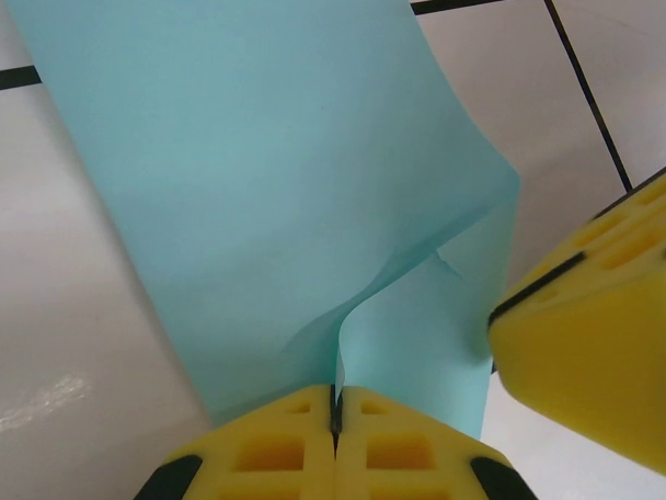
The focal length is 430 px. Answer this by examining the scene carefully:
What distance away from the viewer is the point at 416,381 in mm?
105

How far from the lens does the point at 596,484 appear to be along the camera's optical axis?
0.399ft

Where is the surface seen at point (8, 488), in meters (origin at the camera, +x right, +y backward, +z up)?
(-0.056, -0.074, -0.041)

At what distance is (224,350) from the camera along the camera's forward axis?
9.1cm

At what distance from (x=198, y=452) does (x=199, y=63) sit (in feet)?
0.269

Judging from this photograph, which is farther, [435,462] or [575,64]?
[575,64]

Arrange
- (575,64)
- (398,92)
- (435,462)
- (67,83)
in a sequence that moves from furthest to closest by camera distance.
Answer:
(575,64) > (398,92) > (67,83) > (435,462)

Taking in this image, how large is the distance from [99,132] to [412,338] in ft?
0.275

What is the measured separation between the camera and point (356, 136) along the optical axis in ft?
0.366

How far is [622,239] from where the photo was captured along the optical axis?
2.87 inches

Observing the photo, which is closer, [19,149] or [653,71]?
[19,149]

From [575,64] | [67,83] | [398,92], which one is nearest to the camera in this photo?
[67,83]

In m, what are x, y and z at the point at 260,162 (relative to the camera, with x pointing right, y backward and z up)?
(-0.017, -0.101, 0.020)

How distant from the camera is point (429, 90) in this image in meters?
0.123

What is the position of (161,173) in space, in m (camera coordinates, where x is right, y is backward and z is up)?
(-0.037, -0.092, 0.016)

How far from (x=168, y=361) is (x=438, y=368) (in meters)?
0.063

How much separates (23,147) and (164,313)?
0.139 ft

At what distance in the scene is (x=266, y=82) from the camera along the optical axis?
0.105 metres

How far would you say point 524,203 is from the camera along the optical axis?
0.424ft

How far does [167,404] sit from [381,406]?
0.139 feet

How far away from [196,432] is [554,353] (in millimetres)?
69

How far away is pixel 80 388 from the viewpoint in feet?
0.264

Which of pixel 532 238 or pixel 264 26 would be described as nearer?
pixel 264 26
